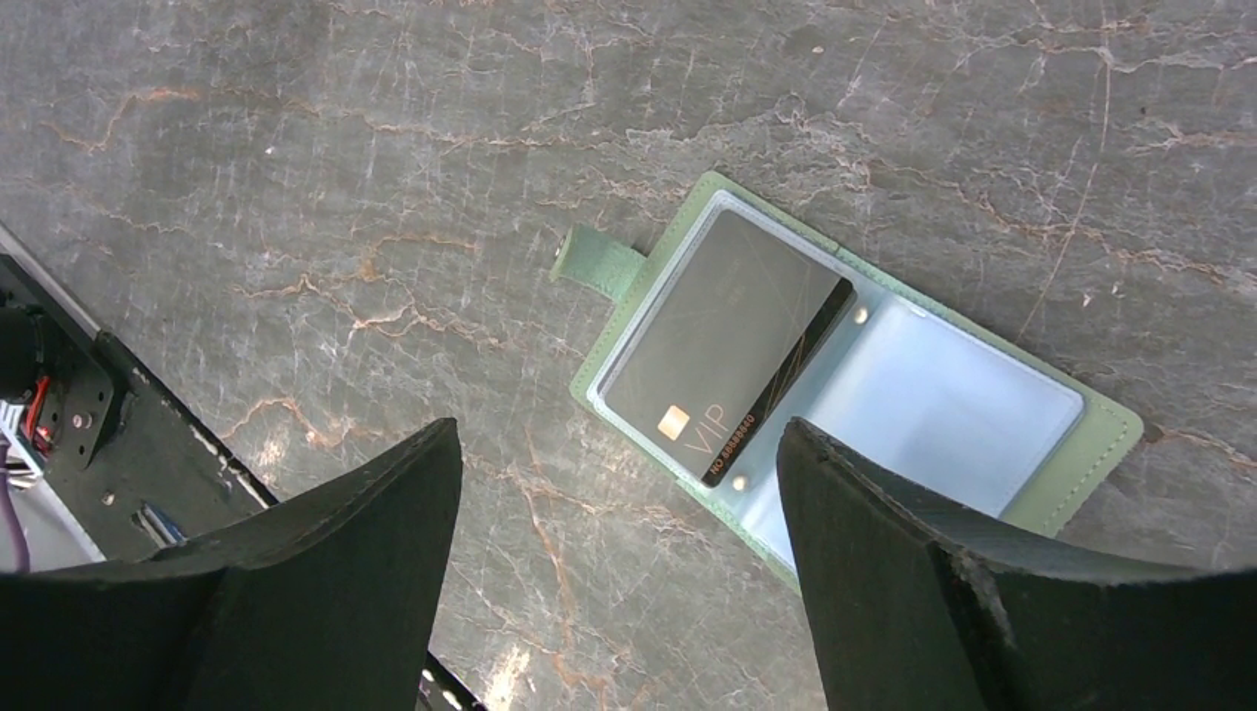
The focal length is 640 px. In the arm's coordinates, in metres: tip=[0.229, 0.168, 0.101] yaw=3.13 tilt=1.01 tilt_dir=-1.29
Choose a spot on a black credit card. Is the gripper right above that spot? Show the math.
Black credit card: pixel (752, 304)
Spot straight below the gripper: (722, 417)
Error right in the picture: about 0.012 m
Error up in the picture: about 0.039 m
Picture right, in the arm's axes = (cos(yaw), sin(yaw)) = (cos(3.13), sin(3.13)) = (-1.000, 0.012)
Picture up, in the arm's axes = (-sin(yaw), cos(yaw)) = (-0.012, -1.000)
Move = error right * picture right + error up * picture up = 0.012 * (-1.000, 0.012) + 0.039 * (-0.012, -1.000) = (-0.012, -0.039) m
Goal = tip + move = (0.229, 0.168) + (-0.012, -0.039) = (0.217, 0.129) m
Distance to move = sqrt((-0.012)^2 + (-0.039)^2) = 0.041 m
Lined up (within 0.02 m)? 0.041 >= 0.02, so no
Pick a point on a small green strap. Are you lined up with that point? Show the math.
Small green strap: pixel (599, 262)
Spot straight below the gripper: (722, 417)
Error right in the picture: about -0.047 m
Error up in the picture: about 0.058 m
Picture right, in the arm's axes = (cos(yaw), sin(yaw)) = (cos(3.13), sin(3.13)) = (-1.000, 0.012)
Picture up, in the arm's axes = (-sin(yaw), cos(yaw)) = (-0.012, -1.000)
Move = error right * picture right + error up * picture up = -0.047 * (-1.000, 0.012) + 0.058 * (-0.012, -1.000) = (0.046, -0.059) m
Goal = tip + move = (0.229, 0.168) + (0.046, -0.059) = (0.275, 0.109) m
Distance to move = sqrt(0.046^2 + (-0.059)^2) = 0.075 m
Lined up (within 0.02 m)? 0.075 >= 0.02, so no
